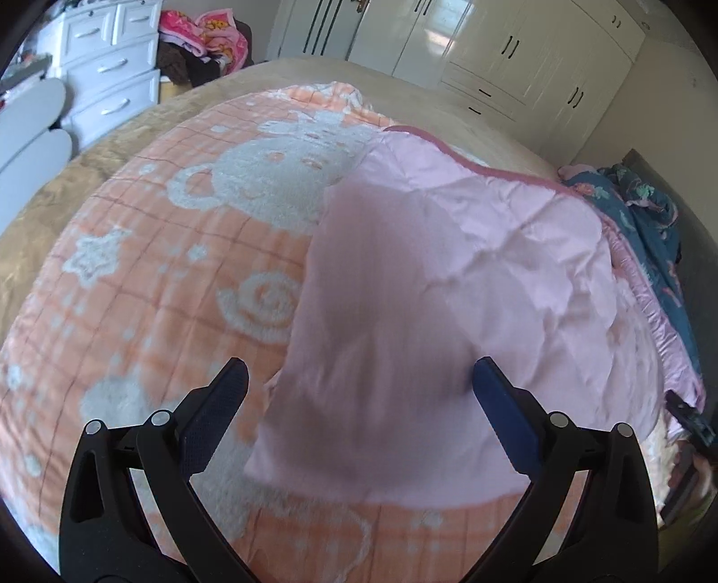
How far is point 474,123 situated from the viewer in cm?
99.6

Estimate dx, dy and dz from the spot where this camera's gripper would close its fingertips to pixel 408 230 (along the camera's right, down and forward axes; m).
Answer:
(0.027, -0.065, 0.014)

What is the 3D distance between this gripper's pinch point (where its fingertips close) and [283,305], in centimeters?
9.4

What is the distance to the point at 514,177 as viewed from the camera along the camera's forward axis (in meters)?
0.220

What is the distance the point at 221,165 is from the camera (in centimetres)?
26.5

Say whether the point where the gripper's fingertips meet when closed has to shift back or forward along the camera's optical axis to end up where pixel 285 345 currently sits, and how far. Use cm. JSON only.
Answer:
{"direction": "forward", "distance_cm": 5.5}

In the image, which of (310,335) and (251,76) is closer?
(310,335)

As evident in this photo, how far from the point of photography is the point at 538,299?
0.490 feet

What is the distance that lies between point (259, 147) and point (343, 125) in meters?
0.195

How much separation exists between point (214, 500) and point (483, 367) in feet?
0.525

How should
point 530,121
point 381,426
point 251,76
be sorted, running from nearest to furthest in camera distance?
point 381,426 < point 251,76 < point 530,121

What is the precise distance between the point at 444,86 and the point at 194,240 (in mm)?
2471

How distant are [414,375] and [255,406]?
0.347ft

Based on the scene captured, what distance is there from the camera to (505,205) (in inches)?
8.23

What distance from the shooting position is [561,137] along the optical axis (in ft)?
6.046

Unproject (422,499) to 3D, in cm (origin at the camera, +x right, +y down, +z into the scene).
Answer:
(3.1, 10.4, 10.3)

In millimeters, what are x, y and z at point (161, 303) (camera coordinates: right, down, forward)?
(-141, 12, 161)

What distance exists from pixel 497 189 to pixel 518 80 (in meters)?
2.497

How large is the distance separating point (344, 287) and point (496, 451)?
10.7 centimetres

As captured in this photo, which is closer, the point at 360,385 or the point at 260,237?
the point at 360,385

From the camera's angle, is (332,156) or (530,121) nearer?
(332,156)

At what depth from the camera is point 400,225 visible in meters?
0.145

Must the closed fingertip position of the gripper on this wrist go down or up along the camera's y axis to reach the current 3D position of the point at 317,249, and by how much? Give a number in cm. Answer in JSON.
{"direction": "up", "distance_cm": 5.1}

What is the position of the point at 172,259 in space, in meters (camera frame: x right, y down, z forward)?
(-0.148, -0.021, 0.182)

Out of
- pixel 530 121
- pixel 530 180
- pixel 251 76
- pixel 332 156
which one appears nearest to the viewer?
pixel 530 180

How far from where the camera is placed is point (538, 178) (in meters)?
0.216

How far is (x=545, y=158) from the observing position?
206.8cm
